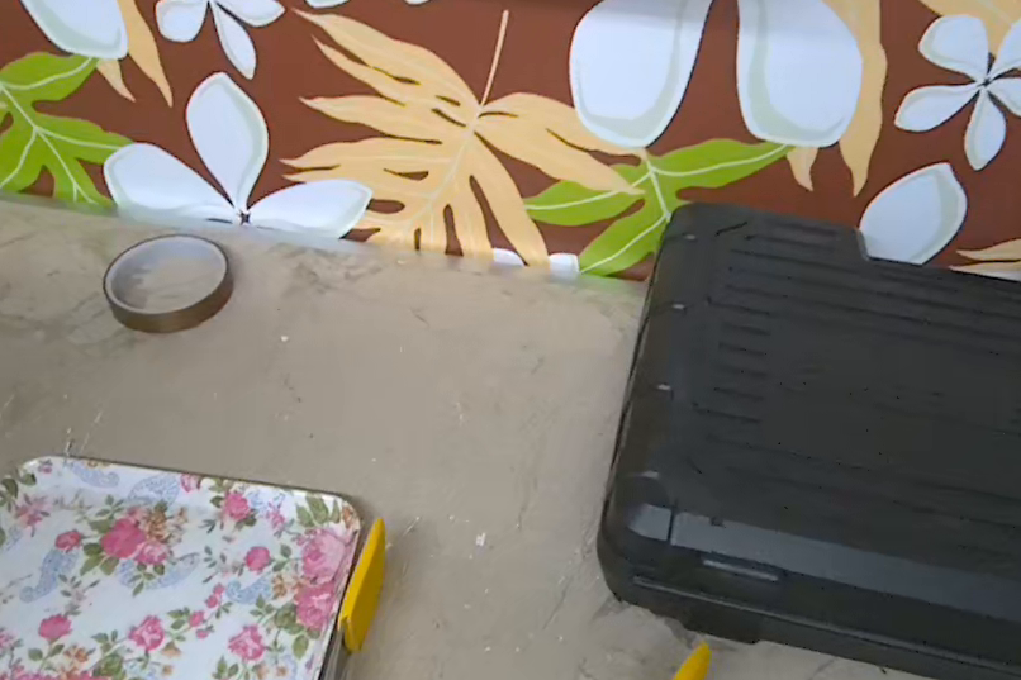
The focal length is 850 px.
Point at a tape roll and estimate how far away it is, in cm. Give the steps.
Location: (166, 284)
Edge pixels: (105, 299), (233, 268)
Span in pixels = √((233 − 105)² + (299 − 268)²) = 132 px
True span ≈ 9.2 cm
Distance = focal length × true span / span in pixels = 850 × 9.2 / 132 = 59.2 cm
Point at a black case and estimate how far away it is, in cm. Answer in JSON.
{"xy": [991, 476], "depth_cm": 43.1}
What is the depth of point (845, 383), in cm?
46.9
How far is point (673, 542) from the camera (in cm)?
41.1
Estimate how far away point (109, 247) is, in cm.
65.3
